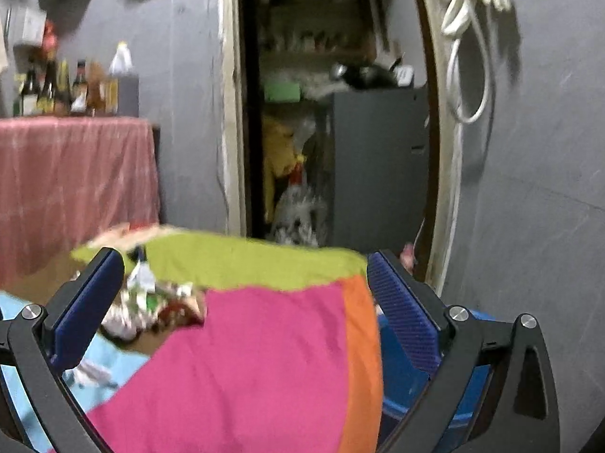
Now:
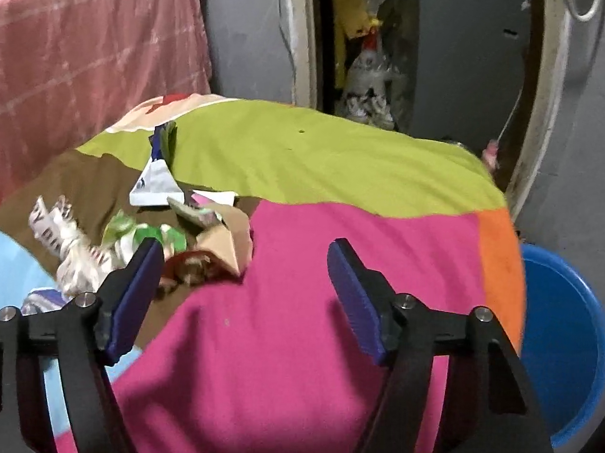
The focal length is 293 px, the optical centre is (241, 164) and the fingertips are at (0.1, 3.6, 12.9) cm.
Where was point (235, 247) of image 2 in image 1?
[198, 306]
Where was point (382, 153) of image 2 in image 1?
[290, 259]
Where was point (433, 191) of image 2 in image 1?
[315, 274]
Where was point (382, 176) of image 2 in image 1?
[286, 272]
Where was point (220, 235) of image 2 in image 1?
[190, 299]
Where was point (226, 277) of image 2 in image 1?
[194, 322]
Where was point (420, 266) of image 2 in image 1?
[306, 312]
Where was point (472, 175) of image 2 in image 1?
[344, 261]
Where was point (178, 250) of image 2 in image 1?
[165, 306]
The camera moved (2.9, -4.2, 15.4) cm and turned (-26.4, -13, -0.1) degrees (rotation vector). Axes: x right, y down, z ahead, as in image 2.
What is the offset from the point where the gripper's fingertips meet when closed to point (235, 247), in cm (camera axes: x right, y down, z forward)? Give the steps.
Match in image 1: (198, 306)
Lens distortion: too large to triangulate
Depth ≈ 16.9 cm
Right of the camera = (x − centre x) × depth ÷ focal length = (235 − 241) × 16.9 ÷ 293 = -0.3 cm
Down from the camera = (y − centre y) × depth ÷ focal length = (247 − 164) × 16.9 ÷ 293 = 4.8 cm
Offset = (right, down, depth) − fingertips = (-0.3, 4.8, 16.9) − (0.1, 3.6, 12.9) = (-0.4, 1.2, 4.0) cm
Between the fingers? no
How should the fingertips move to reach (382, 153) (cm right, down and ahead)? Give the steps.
Match in image 1: (290, 259)
Lens distortion: too large to triangulate
Depth ≈ 24.2 cm
Right of the camera ≈ 12.8 cm
Down from the camera ≈ -1.0 cm
Offset = (right, down, depth) − fingertips = (12.8, -1.0, 24.2) − (0.1, 3.6, 12.9) = (12.7, -4.6, 11.3) cm
Between the fingers? no
